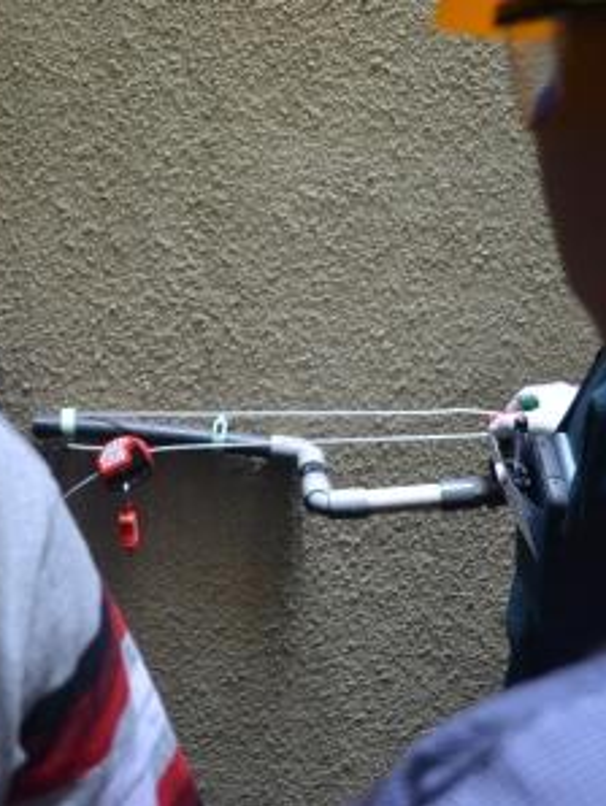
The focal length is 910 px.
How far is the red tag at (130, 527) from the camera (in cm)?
124.0
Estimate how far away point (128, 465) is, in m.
1.218
